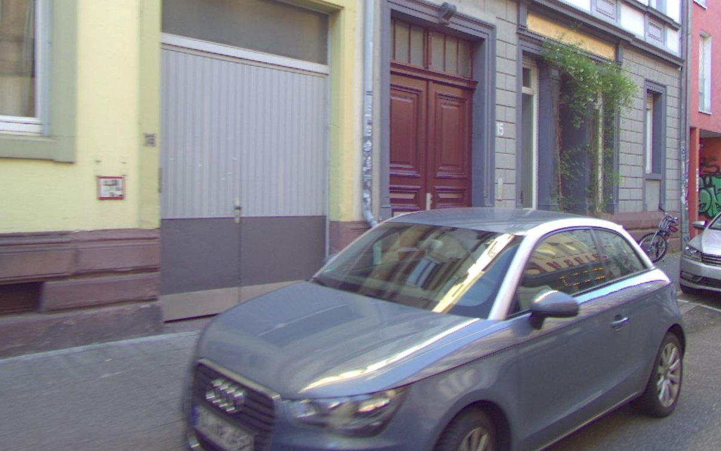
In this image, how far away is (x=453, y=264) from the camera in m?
4.77

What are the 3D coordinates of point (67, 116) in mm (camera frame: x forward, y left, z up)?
(4824, 2526, 901)

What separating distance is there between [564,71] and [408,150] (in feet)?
17.4

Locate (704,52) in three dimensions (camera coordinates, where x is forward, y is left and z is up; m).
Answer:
(16.89, -9.27, 4.55)

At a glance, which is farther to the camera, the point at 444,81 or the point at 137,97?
the point at 444,81

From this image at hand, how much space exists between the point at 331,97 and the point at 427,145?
2.02m

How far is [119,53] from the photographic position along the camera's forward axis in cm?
515

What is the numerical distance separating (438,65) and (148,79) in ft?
15.7

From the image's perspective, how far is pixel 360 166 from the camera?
7.47 meters

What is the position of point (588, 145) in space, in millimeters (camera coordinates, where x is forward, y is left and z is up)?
(11958, -4389, 1506)

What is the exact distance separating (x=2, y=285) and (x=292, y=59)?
152 inches

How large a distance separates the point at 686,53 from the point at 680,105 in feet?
3.93

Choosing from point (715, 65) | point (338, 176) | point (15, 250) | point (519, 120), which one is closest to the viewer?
point (15, 250)

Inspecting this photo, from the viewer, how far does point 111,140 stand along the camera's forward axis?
5168 mm

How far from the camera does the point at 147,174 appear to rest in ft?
17.7

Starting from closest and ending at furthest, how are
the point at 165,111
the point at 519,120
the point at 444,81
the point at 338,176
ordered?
the point at 165,111 < the point at 338,176 < the point at 444,81 < the point at 519,120

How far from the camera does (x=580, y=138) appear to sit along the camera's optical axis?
12100mm

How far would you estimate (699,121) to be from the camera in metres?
16.4

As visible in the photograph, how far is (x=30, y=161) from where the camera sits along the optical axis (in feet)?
15.3

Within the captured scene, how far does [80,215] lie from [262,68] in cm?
263

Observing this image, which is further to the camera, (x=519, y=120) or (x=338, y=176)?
(x=519, y=120)

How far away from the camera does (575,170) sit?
12171 millimetres

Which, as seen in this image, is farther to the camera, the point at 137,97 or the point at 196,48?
the point at 196,48
